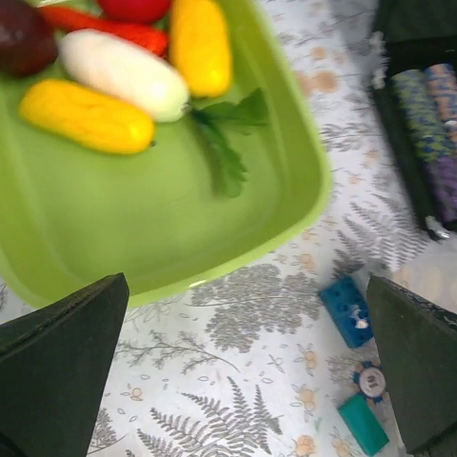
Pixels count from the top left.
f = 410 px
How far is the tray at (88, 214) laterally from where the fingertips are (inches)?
left: 5.9 inches
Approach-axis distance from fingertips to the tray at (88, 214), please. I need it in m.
about 0.174 meters
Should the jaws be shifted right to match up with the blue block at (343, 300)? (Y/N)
Y
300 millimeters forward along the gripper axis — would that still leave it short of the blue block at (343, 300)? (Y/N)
N
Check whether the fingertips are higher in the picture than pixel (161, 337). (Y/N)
Y
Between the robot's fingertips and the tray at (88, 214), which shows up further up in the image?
the tray at (88, 214)
